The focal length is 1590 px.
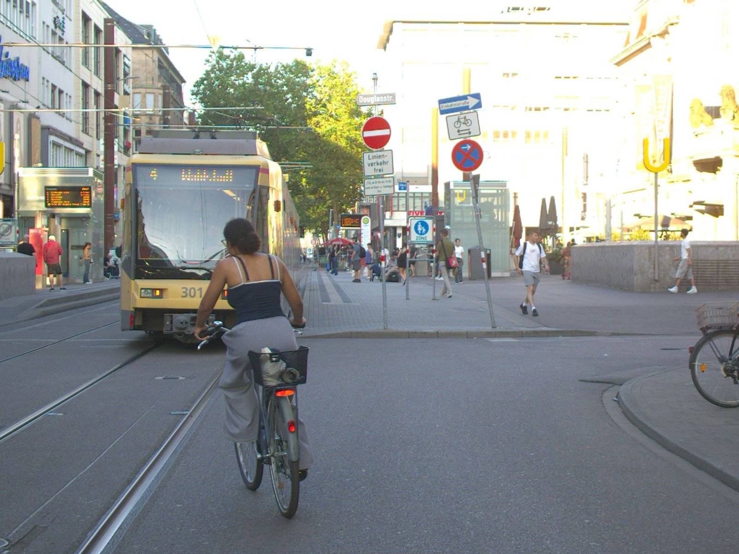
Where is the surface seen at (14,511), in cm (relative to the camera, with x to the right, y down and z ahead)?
(-209, 137, 934)

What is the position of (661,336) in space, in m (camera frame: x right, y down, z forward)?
(5.24, 1.06, 28.44)

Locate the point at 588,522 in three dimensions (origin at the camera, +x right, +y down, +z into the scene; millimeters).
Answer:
(1269, 1410, 9166)

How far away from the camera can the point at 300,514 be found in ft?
28.5

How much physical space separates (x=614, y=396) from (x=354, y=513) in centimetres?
853

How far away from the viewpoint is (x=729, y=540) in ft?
28.4

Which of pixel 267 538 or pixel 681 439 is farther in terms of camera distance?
pixel 681 439

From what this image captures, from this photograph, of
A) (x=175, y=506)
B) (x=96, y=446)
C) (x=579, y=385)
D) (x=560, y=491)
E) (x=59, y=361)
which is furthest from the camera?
(x=59, y=361)

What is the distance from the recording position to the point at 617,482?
35.3ft

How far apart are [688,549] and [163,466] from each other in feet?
14.5

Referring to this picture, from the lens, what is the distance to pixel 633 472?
11.4 meters

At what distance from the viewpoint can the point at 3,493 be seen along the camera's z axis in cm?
1001

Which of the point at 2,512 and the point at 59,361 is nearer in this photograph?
the point at 2,512

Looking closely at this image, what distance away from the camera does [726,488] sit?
418 inches

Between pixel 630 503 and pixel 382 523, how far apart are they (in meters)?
1.74

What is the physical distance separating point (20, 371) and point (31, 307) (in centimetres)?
1753

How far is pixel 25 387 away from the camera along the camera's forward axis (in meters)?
17.9

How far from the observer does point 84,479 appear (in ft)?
35.2

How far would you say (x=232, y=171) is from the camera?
944 inches

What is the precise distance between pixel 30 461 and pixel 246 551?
159 inches

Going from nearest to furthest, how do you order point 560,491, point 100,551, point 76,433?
point 100,551, point 560,491, point 76,433

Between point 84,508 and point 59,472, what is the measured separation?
5.49ft

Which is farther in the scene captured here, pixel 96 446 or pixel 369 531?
pixel 96 446
